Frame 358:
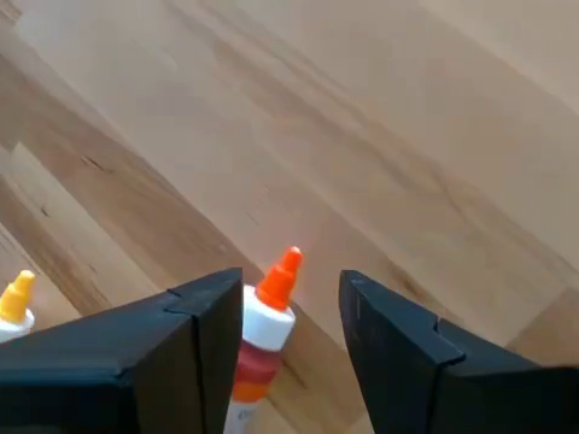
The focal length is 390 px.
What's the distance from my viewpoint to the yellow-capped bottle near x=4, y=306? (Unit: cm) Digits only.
18.9
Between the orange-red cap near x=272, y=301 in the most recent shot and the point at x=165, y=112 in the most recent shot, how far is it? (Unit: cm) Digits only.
11.1
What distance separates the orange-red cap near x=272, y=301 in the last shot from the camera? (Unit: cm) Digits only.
16.4
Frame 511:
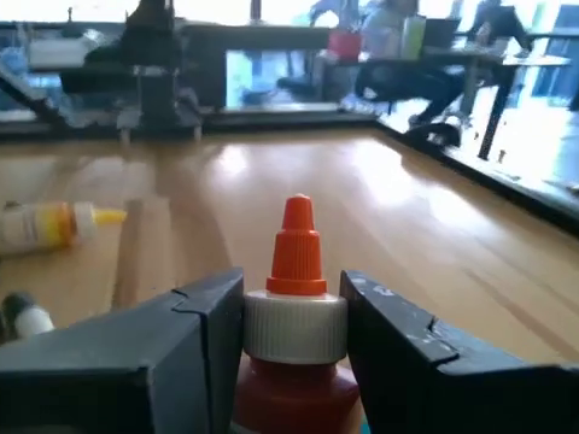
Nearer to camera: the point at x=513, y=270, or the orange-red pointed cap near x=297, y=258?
orange-red pointed cap near x=297, y=258
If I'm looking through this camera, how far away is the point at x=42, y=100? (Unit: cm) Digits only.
52.4
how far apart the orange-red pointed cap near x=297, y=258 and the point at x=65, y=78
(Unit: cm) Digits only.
87.9
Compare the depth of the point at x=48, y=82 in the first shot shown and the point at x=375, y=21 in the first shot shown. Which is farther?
point at x=48, y=82 in the first shot shown
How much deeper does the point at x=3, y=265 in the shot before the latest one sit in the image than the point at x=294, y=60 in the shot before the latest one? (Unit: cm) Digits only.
3.2
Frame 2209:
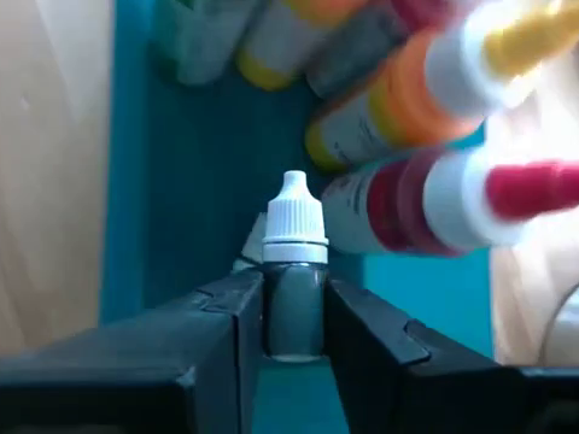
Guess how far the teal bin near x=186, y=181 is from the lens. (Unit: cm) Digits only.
17.2
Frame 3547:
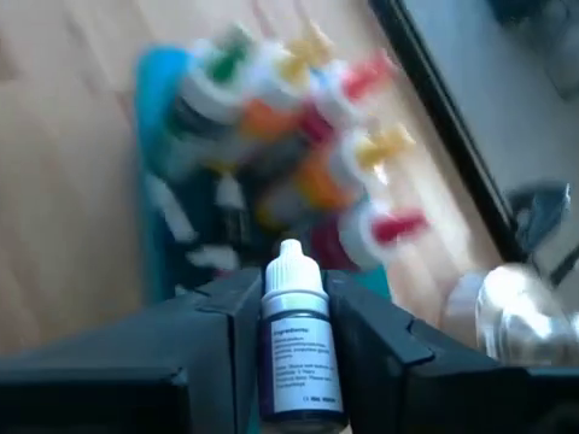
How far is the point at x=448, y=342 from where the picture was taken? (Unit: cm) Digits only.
6.7
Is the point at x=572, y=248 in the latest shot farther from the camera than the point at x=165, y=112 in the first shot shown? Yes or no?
yes
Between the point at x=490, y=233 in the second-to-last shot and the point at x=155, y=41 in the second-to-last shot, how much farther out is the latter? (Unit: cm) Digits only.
4.9
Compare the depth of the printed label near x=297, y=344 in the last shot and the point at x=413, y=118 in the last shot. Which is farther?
point at x=413, y=118 in the last shot
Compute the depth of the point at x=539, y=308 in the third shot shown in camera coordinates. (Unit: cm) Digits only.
24.6
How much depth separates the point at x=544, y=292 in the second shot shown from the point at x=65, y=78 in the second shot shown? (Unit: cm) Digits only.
46.8
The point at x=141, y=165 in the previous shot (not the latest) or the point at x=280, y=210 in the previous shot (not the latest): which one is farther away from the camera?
point at x=141, y=165 in the previous shot (not the latest)
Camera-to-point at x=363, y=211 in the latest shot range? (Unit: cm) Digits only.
19.7
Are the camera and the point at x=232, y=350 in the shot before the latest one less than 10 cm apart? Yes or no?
yes
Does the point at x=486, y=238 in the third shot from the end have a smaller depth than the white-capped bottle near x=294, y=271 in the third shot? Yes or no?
no
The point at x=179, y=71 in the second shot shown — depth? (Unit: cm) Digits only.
57.2
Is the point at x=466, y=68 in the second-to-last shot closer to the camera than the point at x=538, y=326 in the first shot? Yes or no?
yes
